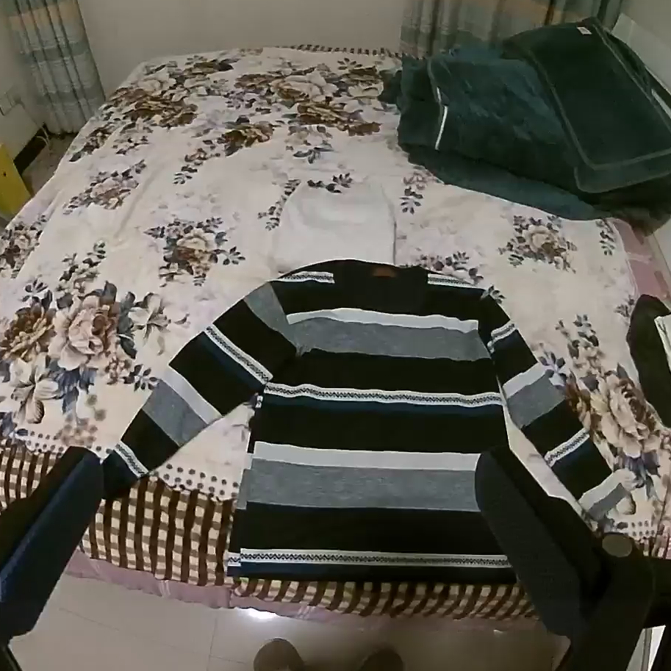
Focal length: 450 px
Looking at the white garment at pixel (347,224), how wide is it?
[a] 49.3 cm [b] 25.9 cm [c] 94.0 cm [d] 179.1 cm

b

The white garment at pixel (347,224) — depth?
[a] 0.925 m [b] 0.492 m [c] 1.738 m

a

